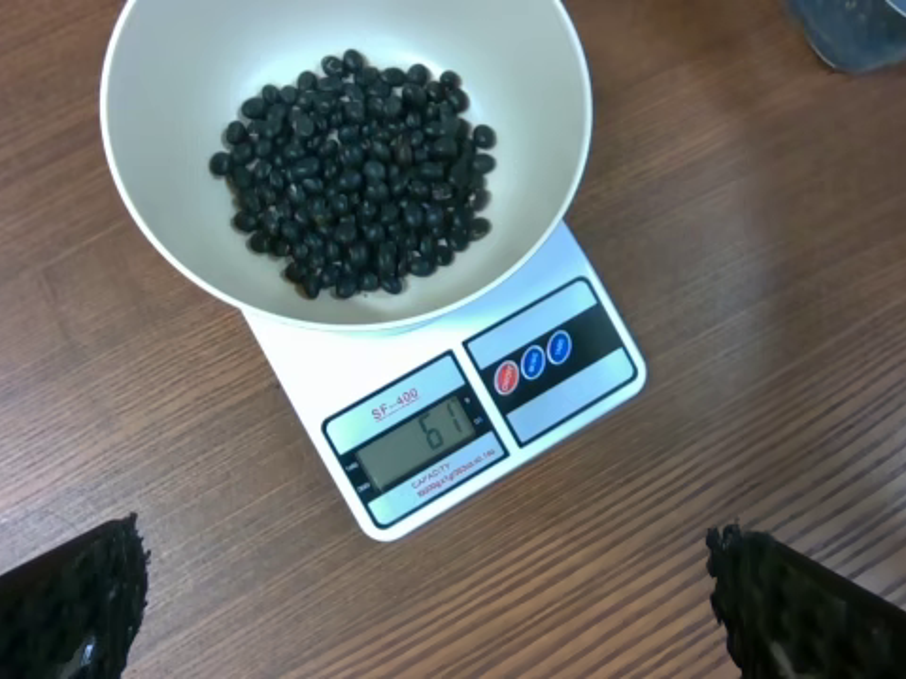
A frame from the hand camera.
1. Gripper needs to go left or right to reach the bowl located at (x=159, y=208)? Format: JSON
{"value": "left"}
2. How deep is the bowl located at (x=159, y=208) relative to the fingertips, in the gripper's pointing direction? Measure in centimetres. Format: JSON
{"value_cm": 14.3}
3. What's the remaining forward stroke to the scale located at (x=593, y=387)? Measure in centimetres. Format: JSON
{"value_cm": 17.9}
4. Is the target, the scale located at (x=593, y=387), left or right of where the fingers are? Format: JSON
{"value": "right"}
